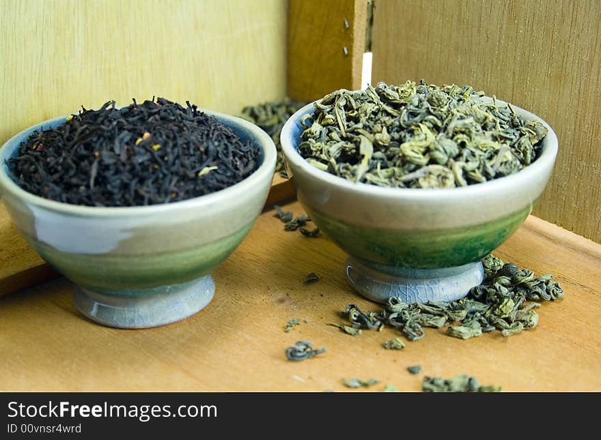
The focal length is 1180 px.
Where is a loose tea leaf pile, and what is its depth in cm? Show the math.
Location: (132, 157)
Endpoints: (9, 163), (259, 151)
Span in pixels = √((259 − 9)² + (163 − 151)²) = 250 px
Physical span ≈ 8.6 cm
Depth = focal length × physical span / span in pixels = 1180 × 8.6 / 250 = 40.6 cm
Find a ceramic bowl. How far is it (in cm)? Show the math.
Location: (416, 222)
Endpoints: (307, 212), (518, 226)
Span in pixels = √((518 − 307)² + (226 − 212)²) = 211 px
Physical span ≈ 7.3 cm
Depth = focal length × physical span / span in pixels = 1180 × 7.3 / 211 = 40.8 cm
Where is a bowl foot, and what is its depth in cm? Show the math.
Location: (145, 303)
Endpoints: (77, 309), (212, 297)
Span in pixels = √((212 − 77)² + (309 − 297)²) = 136 px
Physical span ≈ 4.9 cm
Depth = focal length × physical span / span in pixels = 1180 × 4.9 / 136 = 42.5 cm
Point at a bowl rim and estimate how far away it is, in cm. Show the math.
Location: (423, 193)
Endpoints: (286, 160), (550, 168)
Span in pixels = √((550 − 286)² + (168 − 160)²) = 264 px
Physical span ≈ 9.0 cm
Depth = focal length × physical span / span in pixels = 1180 × 9.0 / 264 = 40.2 cm
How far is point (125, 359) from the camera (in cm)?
40.6
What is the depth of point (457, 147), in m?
0.407
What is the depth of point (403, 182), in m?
0.400
